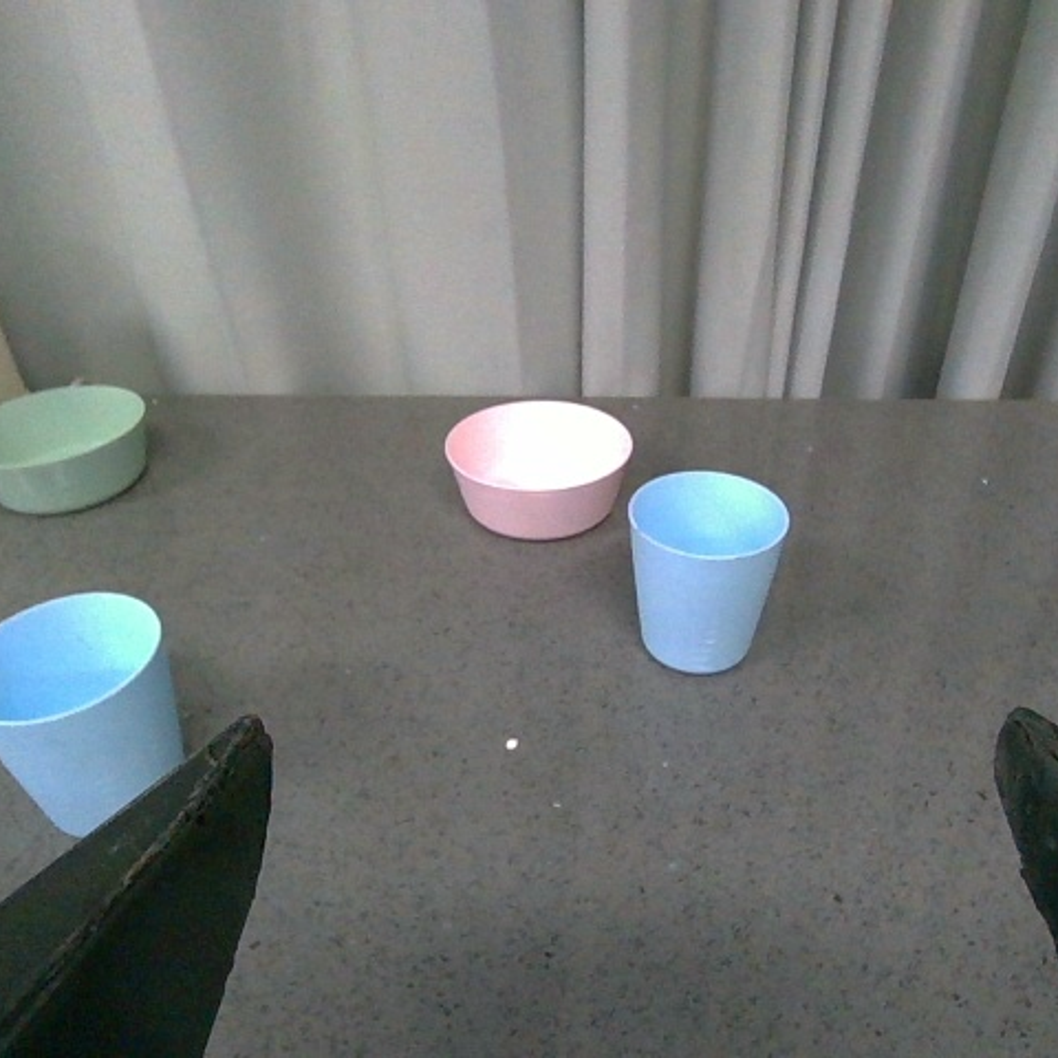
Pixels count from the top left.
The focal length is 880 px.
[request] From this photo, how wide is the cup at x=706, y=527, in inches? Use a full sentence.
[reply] From the image, the width of the cup at x=706, y=527 is estimated at 2.6 in.
